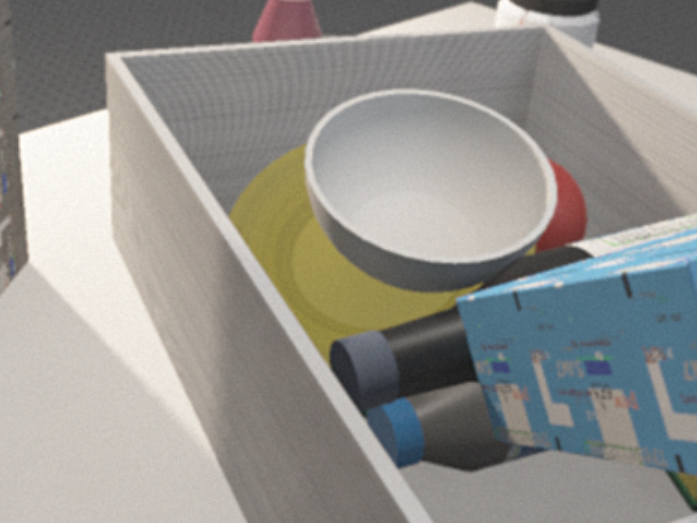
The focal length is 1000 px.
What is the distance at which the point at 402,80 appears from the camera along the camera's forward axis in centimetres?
64.2

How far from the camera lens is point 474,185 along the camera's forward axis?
516mm

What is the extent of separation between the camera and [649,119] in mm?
590

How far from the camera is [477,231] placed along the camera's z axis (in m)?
0.51

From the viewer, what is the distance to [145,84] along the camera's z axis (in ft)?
1.87

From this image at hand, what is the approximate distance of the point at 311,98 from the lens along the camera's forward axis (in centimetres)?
62.1

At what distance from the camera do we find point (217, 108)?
0.60 metres
